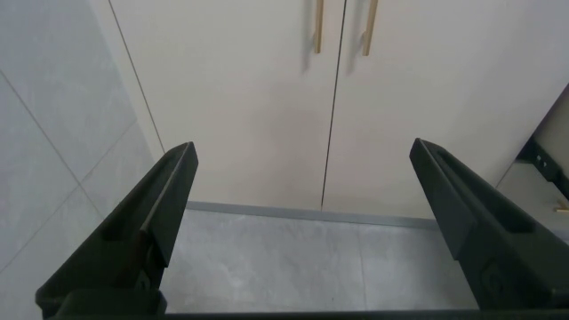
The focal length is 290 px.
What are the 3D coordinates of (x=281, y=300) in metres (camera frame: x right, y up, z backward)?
(-0.005, -0.369, -0.778)

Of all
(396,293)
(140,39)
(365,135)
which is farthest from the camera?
(396,293)

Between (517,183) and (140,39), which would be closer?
(140,39)

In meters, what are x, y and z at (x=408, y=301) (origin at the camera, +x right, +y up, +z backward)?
(0.338, -0.373, -0.774)

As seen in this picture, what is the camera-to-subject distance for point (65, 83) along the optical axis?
0.46 m

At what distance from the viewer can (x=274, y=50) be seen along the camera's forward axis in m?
0.54

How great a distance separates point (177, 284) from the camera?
0.81m

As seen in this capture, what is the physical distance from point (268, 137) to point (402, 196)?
1.331ft

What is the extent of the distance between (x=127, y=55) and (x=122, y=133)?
16.2cm

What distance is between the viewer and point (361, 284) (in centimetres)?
80.7

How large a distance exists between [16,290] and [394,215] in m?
0.84

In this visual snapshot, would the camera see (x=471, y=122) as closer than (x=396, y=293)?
Yes

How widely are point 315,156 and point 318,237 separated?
0.32 meters

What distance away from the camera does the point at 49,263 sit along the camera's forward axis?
17.58 inches

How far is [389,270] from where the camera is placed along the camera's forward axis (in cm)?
83.6

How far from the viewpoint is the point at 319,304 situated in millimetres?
770

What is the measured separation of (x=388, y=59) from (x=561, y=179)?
40.1cm

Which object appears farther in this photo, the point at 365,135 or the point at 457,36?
the point at 365,135

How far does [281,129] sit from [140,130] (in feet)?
1.10

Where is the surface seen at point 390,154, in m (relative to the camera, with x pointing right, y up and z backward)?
(0.256, 0.022, -0.689)

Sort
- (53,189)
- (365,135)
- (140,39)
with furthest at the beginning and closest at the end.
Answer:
(365,135), (140,39), (53,189)

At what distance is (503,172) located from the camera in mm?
692

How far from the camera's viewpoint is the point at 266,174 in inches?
30.33
